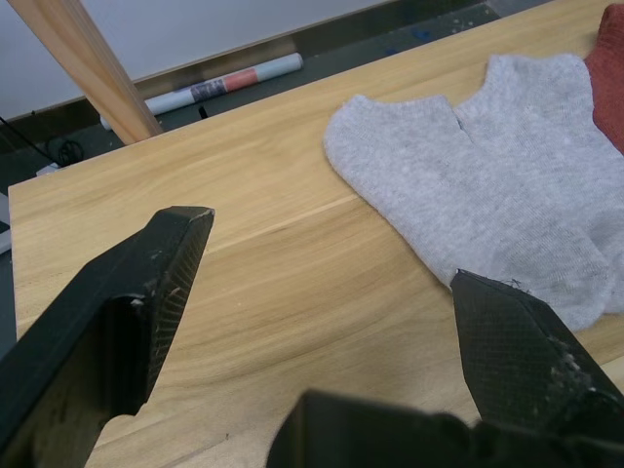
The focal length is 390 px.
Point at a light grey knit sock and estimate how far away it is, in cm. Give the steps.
Location: (458, 204)
Edges: (357, 97), (581, 327)
Size in pixels = sqrt((581 - 357)^2 + (327 - 97)^2) = 321 px
Physical size ≈ 18.4 cm
Distance = focal length * physical size / size in pixels = 390 * 18.4 / 321 = 22.4 cm
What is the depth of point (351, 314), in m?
0.201
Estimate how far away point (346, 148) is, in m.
0.243
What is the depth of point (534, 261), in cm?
19.4
